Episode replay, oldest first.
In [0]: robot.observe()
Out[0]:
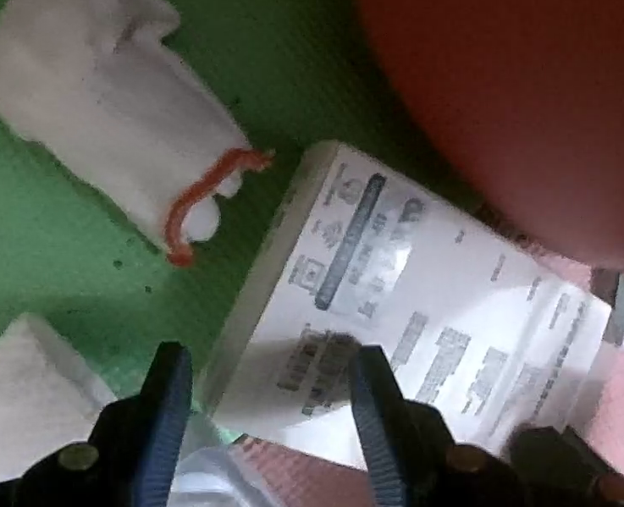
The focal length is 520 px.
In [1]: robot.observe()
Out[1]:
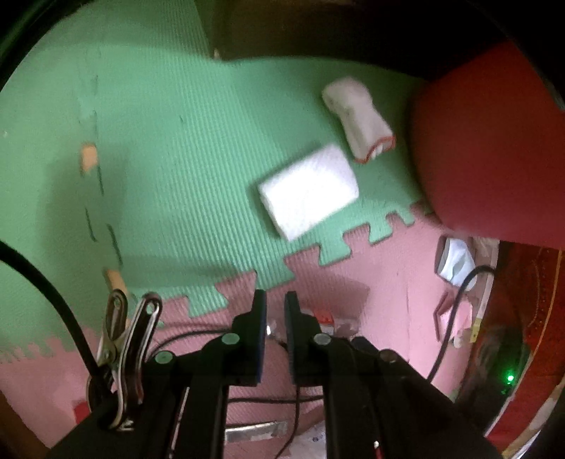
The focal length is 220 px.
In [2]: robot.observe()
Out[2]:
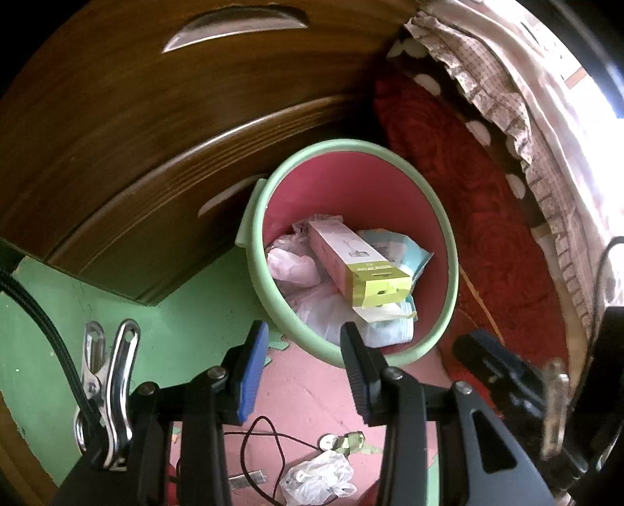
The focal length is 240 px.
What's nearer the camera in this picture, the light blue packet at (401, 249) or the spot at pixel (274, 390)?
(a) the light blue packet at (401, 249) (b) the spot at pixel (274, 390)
a
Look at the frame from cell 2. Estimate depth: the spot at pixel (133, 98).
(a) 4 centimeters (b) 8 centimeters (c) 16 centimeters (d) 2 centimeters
b
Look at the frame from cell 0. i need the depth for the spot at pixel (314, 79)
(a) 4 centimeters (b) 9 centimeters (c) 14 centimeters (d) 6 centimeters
c
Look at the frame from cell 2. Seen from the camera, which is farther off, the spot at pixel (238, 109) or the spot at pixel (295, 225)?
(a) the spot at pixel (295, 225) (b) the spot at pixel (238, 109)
a
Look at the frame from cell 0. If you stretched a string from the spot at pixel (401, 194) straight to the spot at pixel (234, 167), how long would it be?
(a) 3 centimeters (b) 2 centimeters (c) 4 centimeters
c
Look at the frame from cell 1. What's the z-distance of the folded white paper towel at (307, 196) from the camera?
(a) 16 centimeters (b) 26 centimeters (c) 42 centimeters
a
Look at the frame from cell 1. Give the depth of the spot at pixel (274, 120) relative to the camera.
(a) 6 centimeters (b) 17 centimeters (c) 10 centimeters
b
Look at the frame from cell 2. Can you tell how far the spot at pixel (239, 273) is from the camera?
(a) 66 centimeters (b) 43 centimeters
b
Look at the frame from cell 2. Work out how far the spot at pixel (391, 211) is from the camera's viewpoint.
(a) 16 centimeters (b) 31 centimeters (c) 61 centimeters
b
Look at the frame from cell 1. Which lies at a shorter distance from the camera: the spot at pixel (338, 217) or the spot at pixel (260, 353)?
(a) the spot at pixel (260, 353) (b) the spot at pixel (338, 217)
a
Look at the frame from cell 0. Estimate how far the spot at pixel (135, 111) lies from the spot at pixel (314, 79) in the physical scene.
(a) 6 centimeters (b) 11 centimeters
a
